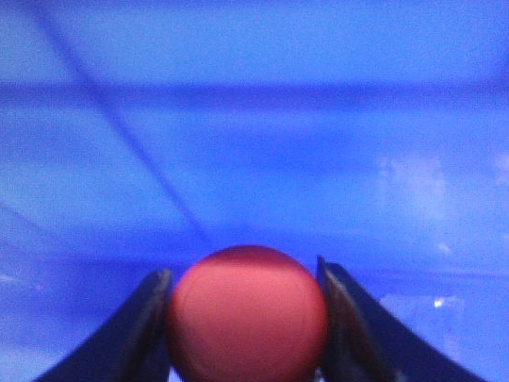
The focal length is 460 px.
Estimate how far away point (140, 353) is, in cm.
8.3
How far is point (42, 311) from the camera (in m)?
0.195
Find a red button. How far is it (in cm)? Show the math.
Pixel: (248, 324)
Edge pixels: (167, 333), (327, 319)
Size in pixels = √((327 − 167)² + (333 − 319)²) = 161 px
True size ≈ 3.4 cm
Distance from the camera = focal length × true size / size in pixels = 460 × 3.4 / 161 = 9.7 cm
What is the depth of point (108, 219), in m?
0.154
